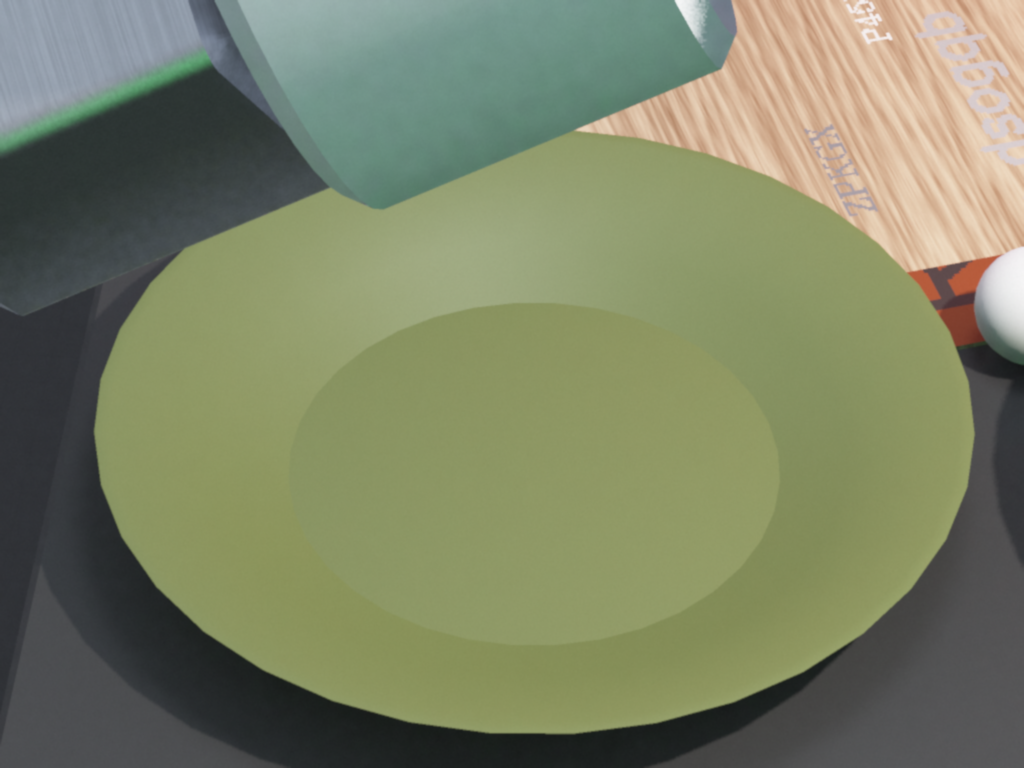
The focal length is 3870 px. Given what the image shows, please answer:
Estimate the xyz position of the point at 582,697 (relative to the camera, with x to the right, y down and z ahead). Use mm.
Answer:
(14, 63, 781)

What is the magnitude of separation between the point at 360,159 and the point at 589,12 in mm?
33

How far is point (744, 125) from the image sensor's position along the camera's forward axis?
37.03 inches

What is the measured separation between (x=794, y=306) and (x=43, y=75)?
17.46 inches

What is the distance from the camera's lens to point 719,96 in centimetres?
94.9

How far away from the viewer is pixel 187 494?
0.827m

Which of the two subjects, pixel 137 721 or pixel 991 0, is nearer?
pixel 137 721

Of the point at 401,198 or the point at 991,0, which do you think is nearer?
the point at 401,198

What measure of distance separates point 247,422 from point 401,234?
6.7cm

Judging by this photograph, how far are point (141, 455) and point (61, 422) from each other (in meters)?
1.329

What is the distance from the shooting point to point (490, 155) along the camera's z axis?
0.464 metres

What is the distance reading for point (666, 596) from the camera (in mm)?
819

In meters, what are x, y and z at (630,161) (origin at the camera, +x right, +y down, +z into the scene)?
(0.028, -0.052, 0.899)

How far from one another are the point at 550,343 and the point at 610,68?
42.7 cm

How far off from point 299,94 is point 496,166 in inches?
17.96

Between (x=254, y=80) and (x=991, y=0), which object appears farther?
(x=991, y=0)

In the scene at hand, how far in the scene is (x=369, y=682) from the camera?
2.564 feet

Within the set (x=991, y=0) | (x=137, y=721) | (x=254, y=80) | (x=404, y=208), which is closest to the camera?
(x=254, y=80)

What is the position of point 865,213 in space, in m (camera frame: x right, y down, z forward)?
(0.084, -0.040, 0.916)

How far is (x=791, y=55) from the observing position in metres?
0.961

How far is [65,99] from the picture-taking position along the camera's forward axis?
0.445 metres

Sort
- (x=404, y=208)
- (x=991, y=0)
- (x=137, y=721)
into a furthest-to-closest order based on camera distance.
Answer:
(x=991, y=0) → (x=404, y=208) → (x=137, y=721)

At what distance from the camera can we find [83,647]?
81.6 cm
